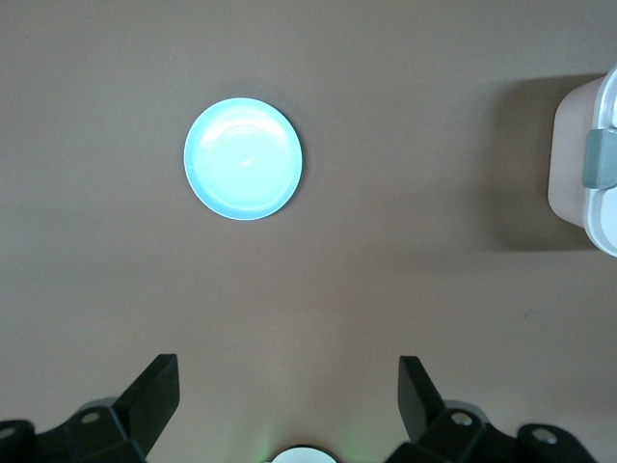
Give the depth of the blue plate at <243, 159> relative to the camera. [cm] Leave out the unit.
58.9
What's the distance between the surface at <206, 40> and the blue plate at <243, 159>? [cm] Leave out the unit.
18.4
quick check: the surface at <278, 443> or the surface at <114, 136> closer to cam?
surface at <114, 136>
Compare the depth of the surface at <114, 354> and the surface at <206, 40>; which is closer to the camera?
surface at <206, 40>
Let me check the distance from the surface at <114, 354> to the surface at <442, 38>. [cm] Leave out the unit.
76.7
